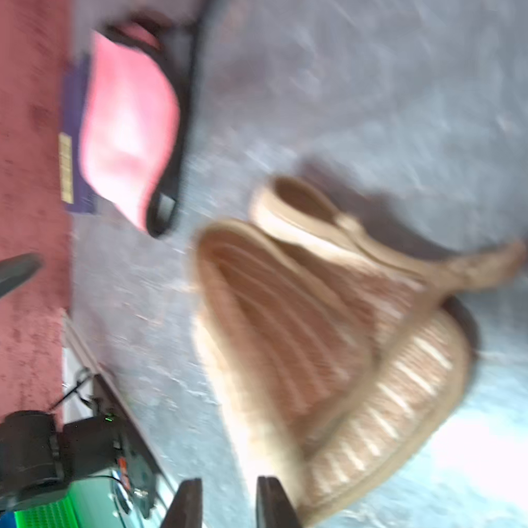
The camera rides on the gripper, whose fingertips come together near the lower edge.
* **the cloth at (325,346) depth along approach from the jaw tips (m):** 0.079
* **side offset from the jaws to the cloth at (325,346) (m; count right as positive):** 0.047
